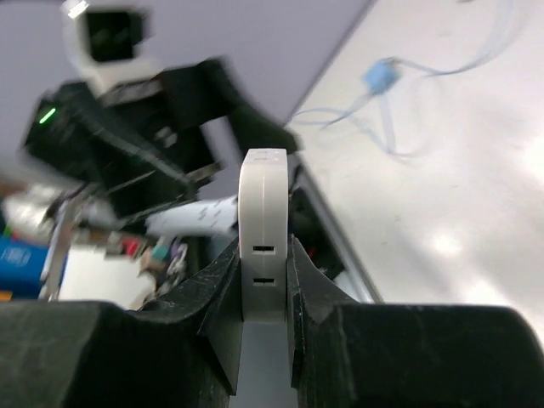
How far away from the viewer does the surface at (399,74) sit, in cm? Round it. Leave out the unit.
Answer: 54
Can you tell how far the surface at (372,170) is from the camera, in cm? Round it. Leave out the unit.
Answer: 53
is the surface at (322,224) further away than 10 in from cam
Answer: yes
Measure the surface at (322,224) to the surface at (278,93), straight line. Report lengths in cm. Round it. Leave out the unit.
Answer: 33
